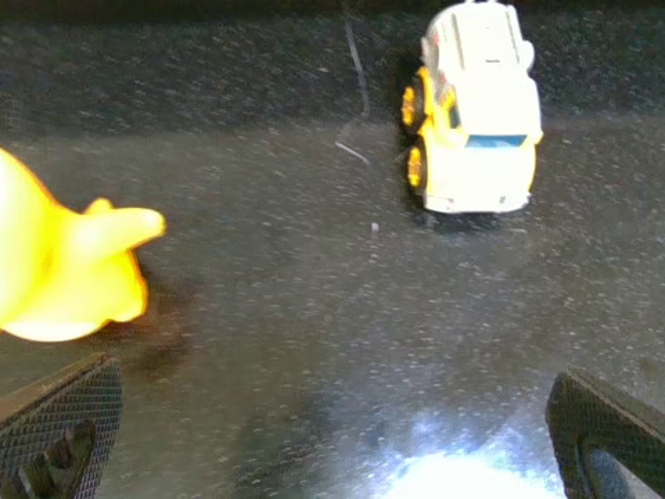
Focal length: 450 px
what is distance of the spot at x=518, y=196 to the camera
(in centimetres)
Estimated at 25.0 cm.
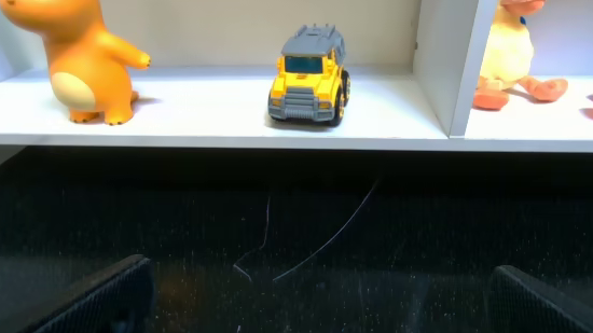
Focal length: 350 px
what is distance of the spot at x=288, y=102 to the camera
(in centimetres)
Estimated at 29.2 cm.
